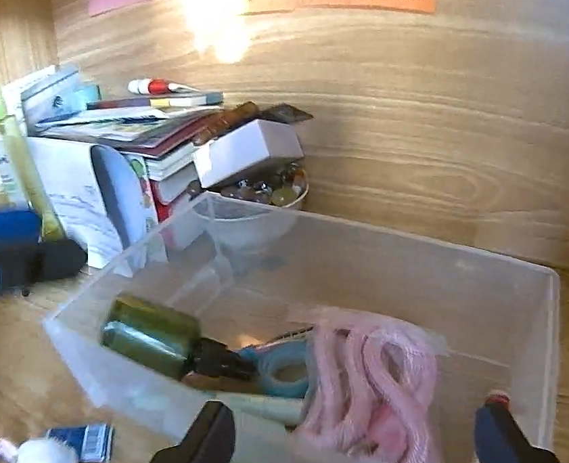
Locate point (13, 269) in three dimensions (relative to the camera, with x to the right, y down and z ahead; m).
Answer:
(-0.091, 0.008, 0.117)

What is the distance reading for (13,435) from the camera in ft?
0.748

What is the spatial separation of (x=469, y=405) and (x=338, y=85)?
279 mm

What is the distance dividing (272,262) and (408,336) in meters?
0.126

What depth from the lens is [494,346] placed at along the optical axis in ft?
0.814

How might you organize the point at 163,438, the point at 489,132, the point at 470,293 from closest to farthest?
the point at 163,438 < the point at 470,293 < the point at 489,132

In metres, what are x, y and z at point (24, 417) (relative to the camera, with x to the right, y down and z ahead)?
(-0.198, 0.122, 0.242)

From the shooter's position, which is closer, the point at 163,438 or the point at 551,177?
the point at 163,438

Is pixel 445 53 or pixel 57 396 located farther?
pixel 445 53

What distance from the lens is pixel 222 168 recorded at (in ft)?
1.158

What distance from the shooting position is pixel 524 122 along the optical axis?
11.53 inches

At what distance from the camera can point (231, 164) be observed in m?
0.349

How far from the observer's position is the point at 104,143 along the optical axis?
1.013ft

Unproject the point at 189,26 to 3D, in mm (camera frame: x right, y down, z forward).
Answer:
(-103, -213, 389)

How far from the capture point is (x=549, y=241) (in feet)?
1.063

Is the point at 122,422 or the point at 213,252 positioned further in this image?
the point at 213,252

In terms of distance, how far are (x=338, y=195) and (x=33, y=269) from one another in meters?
0.313

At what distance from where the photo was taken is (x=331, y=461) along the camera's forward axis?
131 mm

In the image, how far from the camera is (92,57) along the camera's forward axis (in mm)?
458

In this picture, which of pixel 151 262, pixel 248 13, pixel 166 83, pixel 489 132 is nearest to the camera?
pixel 151 262

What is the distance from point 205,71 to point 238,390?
315 mm

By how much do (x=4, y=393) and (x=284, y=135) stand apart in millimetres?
323

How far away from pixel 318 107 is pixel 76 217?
0.251 meters
